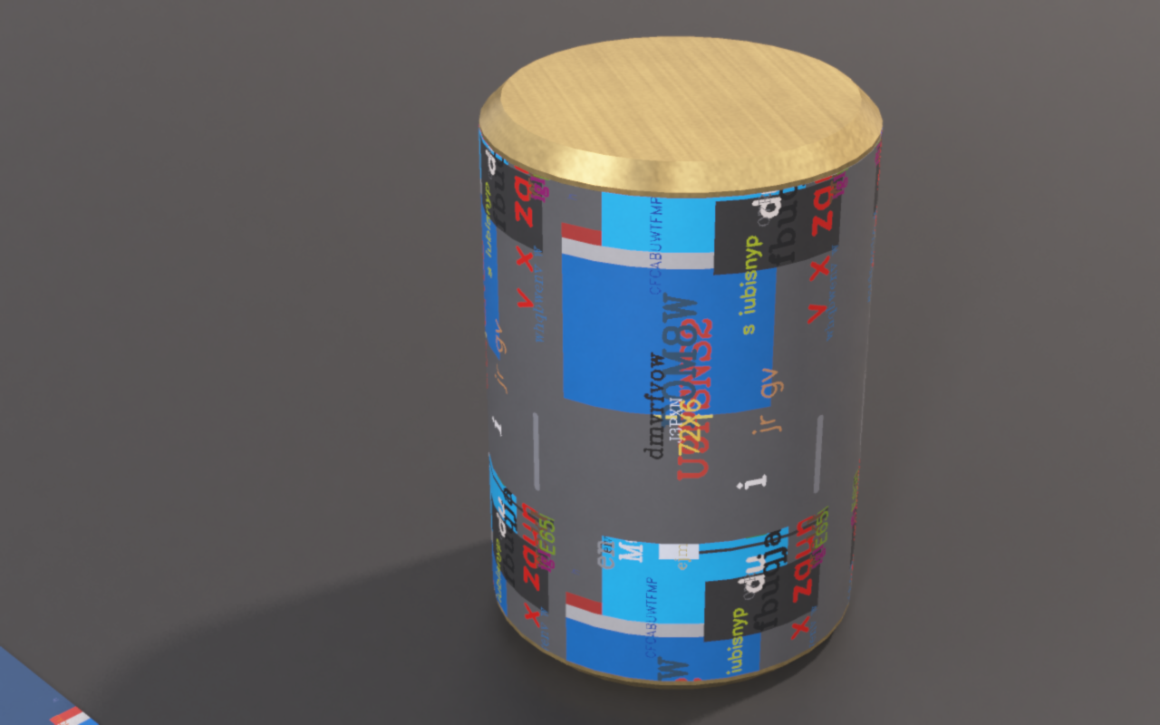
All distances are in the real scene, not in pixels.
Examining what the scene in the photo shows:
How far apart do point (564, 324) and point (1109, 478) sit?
16.5cm

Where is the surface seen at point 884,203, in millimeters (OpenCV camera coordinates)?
(91, -48, 602)

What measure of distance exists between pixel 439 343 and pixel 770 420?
176mm

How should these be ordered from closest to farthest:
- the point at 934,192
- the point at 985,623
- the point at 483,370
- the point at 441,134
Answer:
the point at 985,623
the point at 483,370
the point at 934,192
the point at 441,134

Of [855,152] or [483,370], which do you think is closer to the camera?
[855,152]

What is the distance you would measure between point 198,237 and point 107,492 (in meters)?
0.142

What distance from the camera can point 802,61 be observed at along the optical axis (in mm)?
384

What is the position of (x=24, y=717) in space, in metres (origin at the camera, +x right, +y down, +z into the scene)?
(-0.106, 0.068, 0.383)

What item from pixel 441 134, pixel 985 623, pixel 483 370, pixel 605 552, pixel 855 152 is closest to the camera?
pixel 855 152

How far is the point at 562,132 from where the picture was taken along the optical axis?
0.352 metres

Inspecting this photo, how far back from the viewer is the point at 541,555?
38.4 centimetres

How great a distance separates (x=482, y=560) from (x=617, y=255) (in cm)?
10.9

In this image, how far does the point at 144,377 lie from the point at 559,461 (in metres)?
0.173

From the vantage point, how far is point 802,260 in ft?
1.149

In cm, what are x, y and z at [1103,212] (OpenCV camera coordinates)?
(15.5, -4.4, 59.5)

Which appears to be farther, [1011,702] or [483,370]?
[483,370]

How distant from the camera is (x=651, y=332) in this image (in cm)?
35.1

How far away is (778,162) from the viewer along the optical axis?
1.123 ft

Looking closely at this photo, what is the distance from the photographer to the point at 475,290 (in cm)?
55.0

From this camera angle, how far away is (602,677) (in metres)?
0.390

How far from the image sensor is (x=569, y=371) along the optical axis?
14.19 inches

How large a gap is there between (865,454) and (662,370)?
12.9 cm

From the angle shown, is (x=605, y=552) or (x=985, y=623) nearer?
(x=605, y=552)
